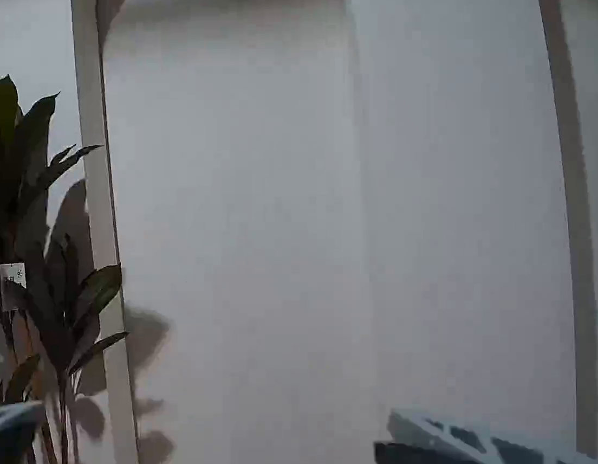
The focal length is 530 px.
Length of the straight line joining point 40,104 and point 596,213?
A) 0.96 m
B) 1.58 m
B
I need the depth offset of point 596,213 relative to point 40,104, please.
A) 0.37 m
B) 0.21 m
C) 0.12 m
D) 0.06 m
A
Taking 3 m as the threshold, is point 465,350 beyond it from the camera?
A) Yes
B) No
B
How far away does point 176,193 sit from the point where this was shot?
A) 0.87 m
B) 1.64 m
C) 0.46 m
B
